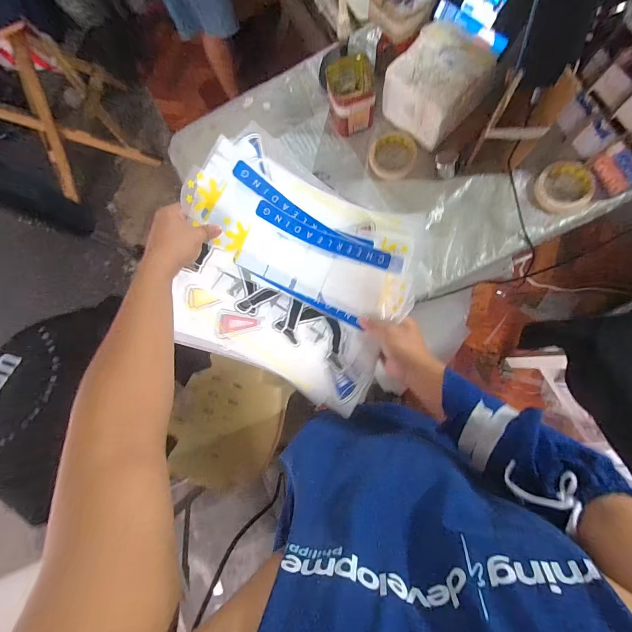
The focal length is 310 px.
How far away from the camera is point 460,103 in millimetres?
576

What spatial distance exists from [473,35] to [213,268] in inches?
24.11

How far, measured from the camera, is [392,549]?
232 millimetres

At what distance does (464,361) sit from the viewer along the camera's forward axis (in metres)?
1.348

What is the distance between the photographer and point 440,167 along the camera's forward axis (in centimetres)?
62.5

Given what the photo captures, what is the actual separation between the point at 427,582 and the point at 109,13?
2.776 metres

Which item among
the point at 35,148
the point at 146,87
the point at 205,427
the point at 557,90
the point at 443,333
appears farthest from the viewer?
the point at 146,87

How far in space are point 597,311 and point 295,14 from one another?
76.46 inches

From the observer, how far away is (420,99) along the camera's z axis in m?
0.562

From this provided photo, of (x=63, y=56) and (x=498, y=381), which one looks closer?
(x=498, y=381)

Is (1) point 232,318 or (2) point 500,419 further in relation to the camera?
(1) point 232,318

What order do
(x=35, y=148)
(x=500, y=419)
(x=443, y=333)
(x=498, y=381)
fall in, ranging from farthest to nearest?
(x=35, y=148), (x=498, y=381), (x=443, y=333), (x=500, y=419)

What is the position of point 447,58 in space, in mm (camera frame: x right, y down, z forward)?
(232, -455, 556)

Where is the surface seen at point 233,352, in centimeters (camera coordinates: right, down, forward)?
(-14.9, 6.7, 57.0)

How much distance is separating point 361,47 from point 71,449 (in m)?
0.905

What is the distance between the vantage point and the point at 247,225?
20.36 inches

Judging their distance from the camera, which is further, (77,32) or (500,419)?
(77,32)

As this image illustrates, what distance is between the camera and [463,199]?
24.76 inches

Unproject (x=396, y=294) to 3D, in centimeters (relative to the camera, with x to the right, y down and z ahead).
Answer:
(12.2, -3.3, 47.4)

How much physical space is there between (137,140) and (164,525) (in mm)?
2007

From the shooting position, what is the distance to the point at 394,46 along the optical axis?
0.639 metres

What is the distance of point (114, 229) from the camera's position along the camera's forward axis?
1.757 meters

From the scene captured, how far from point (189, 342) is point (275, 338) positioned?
146 mm
